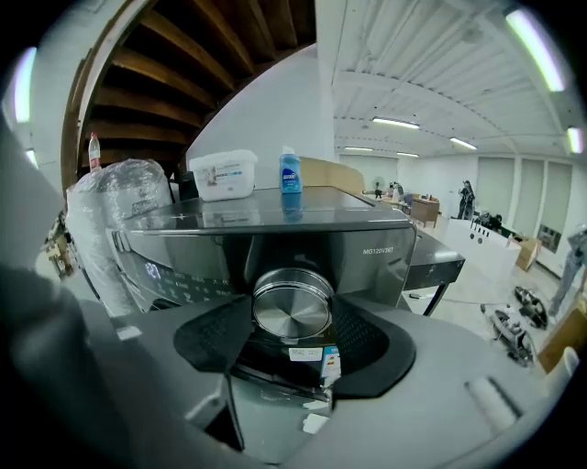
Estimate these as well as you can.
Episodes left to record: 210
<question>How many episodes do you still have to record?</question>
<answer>I have 210 episodes left to record.</answer>
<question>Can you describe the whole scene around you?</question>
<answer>A dark appliance with a round metallic knob stands right in front of my gripper, with a white tub and a blue bottle on top of it. Wooden stairs rise overhead on the left, next to something wrapped in clear plastic. On the right is a bright white room with ceiling lights, furniture and various items on the floor.</answer>
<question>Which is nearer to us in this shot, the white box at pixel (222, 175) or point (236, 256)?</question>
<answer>Of the white box at pixel (222, 175) and point (236, 256), the camera is closer to point (236, 256).</answer>
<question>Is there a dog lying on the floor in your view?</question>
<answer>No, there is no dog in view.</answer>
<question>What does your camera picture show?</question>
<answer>It shows a gripper close to the round knob of a dark appliance in a bright, cluttered room with a wooden staircase.</answer>
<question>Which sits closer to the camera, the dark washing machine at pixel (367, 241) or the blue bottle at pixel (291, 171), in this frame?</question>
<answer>Of the dark washing machine at pixel (367, 241) and the blue bottle at pixel (291, 171), the one in front from the camera's view is the dark washing machine.</answer>
